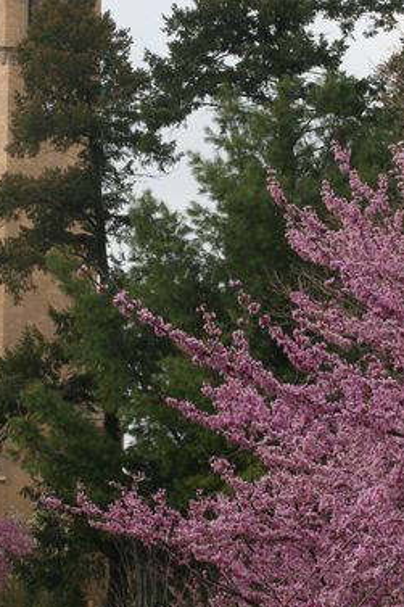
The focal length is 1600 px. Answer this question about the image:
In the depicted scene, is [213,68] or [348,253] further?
[213,68]

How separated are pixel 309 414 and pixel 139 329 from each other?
52.2ft

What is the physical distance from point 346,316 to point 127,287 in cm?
1510

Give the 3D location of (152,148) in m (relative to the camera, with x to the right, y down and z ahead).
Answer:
(-0.97, -3.01, 31.00)

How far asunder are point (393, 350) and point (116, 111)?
24540 mm

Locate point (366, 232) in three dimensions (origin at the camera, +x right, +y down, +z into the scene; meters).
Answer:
(0.91, -0.39, 8.88)

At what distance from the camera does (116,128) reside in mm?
31912

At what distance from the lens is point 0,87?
158 feet

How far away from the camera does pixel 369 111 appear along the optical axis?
82.5ft

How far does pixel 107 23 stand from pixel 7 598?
12.8m

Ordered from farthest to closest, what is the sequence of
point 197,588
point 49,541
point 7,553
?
point 7,553 > point 49,541 > point 197,588

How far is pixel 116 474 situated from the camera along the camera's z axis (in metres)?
24.3

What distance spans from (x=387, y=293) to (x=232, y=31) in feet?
77.1

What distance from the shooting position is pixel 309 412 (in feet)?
27.7

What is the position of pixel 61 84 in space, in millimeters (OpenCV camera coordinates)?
(-2869, -4485, 32533)

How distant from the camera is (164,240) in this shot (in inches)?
922

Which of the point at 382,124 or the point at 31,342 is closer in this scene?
the point at 382,124

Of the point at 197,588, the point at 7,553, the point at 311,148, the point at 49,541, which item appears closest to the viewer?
the point at 197,588

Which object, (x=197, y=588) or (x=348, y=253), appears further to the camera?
(x=197, y=588)

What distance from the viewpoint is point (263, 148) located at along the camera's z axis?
23.2 meters

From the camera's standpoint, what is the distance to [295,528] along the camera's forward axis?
793 centimetres

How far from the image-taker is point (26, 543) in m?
39.8

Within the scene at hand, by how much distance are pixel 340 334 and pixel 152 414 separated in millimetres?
13016
